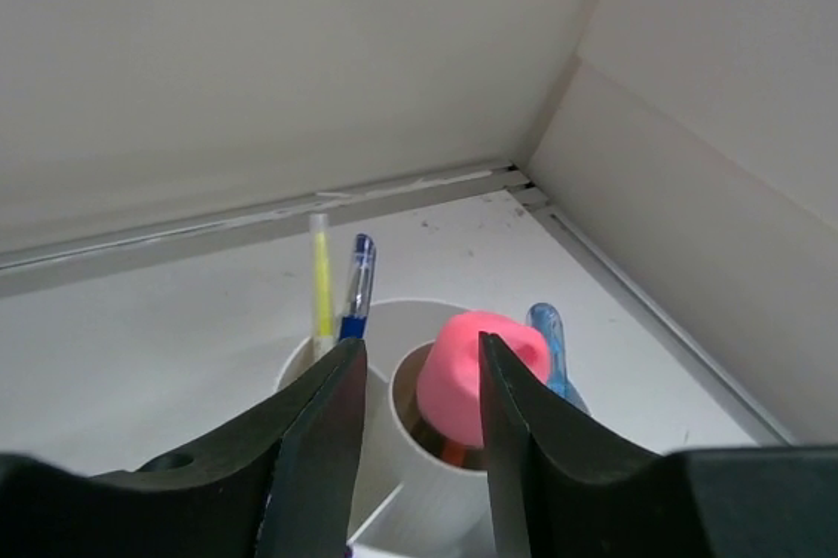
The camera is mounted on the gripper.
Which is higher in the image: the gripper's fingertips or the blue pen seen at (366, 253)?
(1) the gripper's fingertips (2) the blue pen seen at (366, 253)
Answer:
2
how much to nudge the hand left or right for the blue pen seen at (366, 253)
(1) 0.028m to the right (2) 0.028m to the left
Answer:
2
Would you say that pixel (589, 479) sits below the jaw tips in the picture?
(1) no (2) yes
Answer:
2
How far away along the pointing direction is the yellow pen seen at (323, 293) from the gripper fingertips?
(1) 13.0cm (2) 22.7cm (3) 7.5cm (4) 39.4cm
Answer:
3
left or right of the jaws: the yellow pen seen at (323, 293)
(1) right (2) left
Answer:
2
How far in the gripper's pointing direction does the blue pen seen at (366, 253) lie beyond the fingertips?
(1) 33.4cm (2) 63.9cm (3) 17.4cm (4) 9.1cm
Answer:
4
